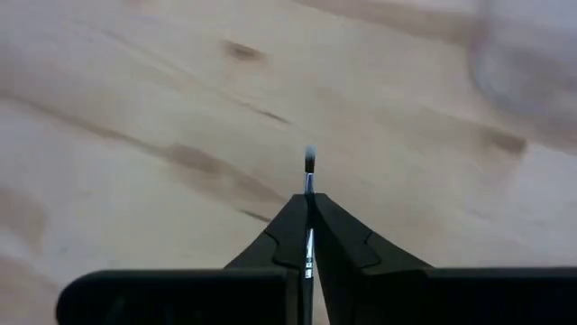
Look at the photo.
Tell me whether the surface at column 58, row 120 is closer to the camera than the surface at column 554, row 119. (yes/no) no
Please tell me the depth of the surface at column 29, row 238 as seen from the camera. about 19.0cm
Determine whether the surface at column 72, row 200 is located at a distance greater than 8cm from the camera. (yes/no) yes
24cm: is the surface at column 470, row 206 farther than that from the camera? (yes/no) no
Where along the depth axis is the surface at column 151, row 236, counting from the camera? about 17.6cm
